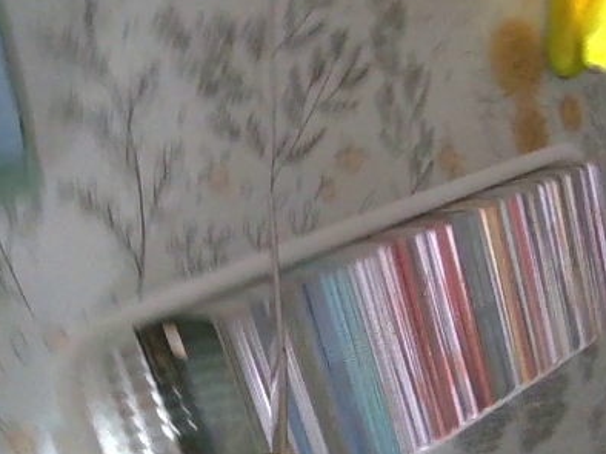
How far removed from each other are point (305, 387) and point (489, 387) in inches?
3.65

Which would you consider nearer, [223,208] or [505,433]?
[223,208]

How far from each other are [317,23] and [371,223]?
0.322ft

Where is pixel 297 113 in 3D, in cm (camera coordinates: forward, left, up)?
(26.8, 0.3, 5.0)

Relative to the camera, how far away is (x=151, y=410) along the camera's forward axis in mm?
231

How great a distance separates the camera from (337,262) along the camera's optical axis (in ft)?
0.711

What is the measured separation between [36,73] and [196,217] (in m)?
0.079

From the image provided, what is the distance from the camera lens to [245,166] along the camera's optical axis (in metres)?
0.255

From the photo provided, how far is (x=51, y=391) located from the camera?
0.699 feet

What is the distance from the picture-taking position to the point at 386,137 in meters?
0.295

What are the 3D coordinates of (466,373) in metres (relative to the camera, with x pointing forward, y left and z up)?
(0.246, -0.067, -0.060)

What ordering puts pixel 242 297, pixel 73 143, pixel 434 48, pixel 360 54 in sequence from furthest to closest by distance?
pixel 434 48
pixel 360 54
pixel 73 143
pixel 242 297

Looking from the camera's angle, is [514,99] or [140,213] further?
[514,99]

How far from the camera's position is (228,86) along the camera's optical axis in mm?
250

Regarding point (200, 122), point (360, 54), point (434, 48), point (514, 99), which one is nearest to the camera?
point (200, 122)

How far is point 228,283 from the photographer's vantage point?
21.4 cm

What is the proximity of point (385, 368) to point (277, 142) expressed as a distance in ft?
0.349

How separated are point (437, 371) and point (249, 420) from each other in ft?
0.270

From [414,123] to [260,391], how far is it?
167 mm

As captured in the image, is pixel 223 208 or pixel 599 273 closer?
pixel 223 208

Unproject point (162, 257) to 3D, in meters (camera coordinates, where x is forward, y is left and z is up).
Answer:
(0.236, 0.056, -0.012)

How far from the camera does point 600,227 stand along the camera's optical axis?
292mm

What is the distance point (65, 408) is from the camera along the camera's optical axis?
0.707 ft
